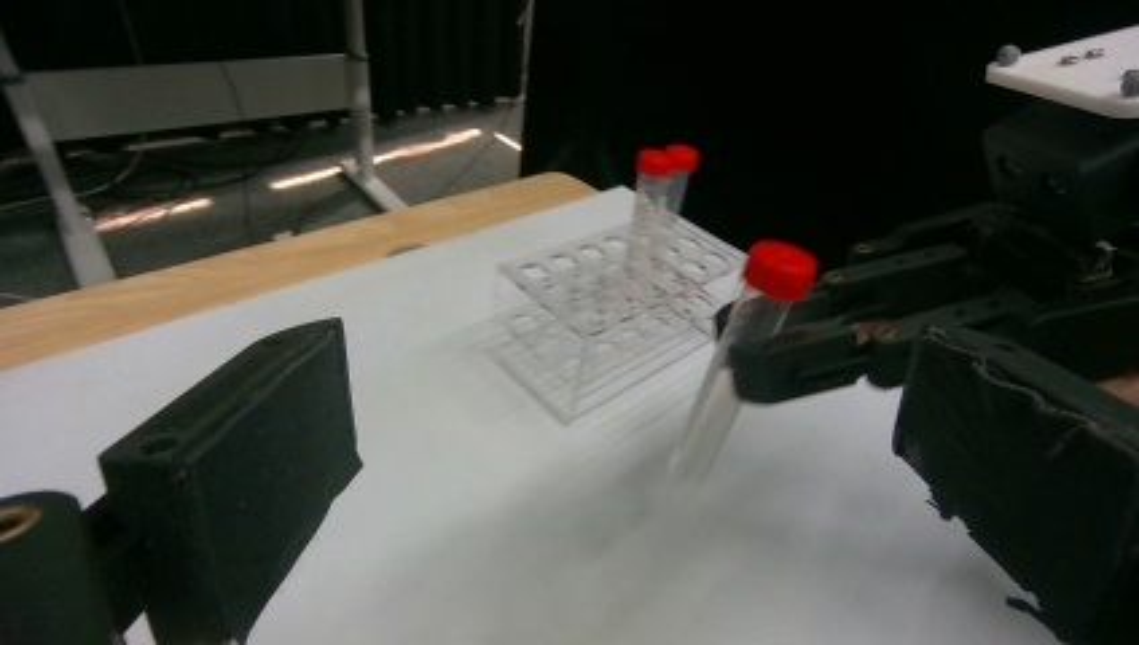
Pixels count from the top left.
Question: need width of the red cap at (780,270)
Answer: Approximately 2.0 centimeters.

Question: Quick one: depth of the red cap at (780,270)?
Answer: Approximately 17.7 centimeters.

